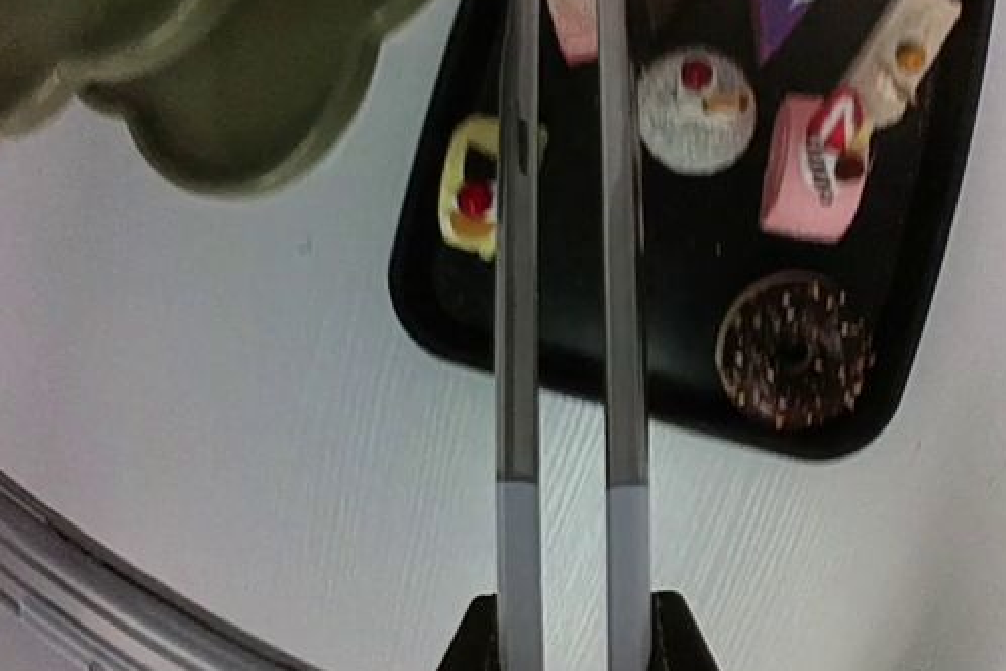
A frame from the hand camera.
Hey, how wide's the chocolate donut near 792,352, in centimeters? Roughly 6.5 cm.
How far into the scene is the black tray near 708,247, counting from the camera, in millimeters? Roughly 317 mm.
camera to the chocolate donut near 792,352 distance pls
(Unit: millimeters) Roughly 287 mm.
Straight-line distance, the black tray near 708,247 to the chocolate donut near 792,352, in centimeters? Roughly 6.3 cm.
